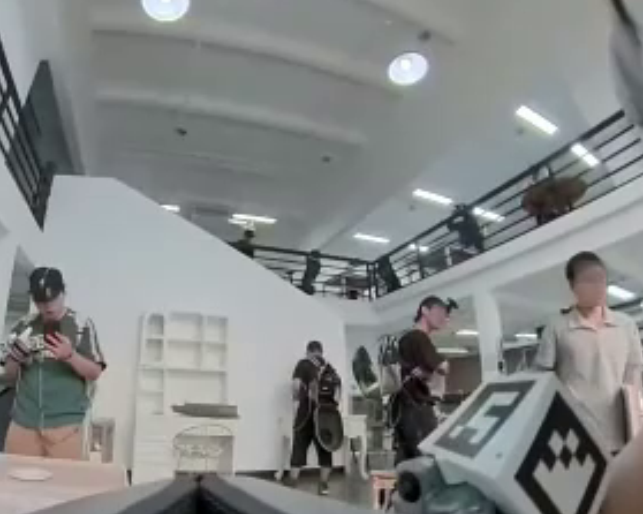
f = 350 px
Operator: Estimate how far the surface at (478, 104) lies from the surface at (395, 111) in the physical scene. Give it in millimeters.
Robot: Approx. 1243 mm
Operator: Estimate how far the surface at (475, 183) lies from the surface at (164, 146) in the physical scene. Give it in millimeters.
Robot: Approx. 5273 mm
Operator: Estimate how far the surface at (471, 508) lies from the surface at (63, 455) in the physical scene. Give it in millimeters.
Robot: Approx. 1802 mm
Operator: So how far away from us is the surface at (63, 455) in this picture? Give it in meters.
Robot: Approx. 1.14 m
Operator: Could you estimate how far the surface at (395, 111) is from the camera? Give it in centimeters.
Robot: Approx. 571 cm
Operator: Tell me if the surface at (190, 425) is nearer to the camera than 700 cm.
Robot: Yep
